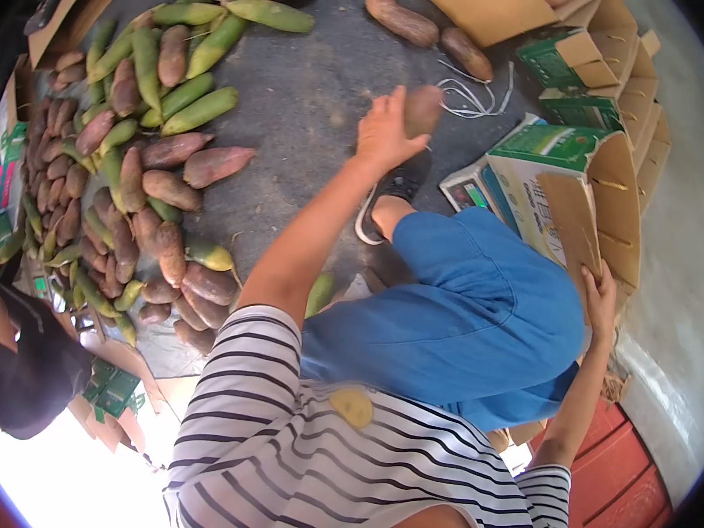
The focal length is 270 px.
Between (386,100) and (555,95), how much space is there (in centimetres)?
49.2

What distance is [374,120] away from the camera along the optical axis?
14.10 inches

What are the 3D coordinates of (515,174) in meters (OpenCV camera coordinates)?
(0.286, -0.154, 0.391)

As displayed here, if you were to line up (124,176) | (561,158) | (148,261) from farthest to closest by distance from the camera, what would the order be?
(148,261) → (124,176) → (561,158)

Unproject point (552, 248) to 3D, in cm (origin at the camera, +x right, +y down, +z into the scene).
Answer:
(38.3, -2.8, 41.3)

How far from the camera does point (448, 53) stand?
0.434m

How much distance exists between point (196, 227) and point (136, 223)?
18.0 centimetres

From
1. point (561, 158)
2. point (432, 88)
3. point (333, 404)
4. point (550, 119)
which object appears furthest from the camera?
point (550, 119)

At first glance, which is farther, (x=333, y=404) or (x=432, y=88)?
(x=432, y=88)

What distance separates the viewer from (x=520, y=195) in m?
0.425

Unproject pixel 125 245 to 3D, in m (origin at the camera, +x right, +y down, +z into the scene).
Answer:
(-0.597, -0.046, 0.526)

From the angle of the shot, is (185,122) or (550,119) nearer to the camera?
(185,122)

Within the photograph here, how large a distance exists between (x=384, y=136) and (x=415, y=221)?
0.426 feet

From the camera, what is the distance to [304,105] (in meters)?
0.499

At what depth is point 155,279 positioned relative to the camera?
2.041 feet

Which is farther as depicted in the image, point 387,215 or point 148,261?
point 148,261

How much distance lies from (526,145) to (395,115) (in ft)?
0.767

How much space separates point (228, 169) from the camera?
50.7cm

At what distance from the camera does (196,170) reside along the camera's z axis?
468 millimetres

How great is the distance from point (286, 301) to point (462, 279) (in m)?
0.180

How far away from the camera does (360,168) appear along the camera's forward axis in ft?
1.121

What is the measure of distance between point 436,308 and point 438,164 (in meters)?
0.436

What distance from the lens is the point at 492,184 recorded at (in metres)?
0.492
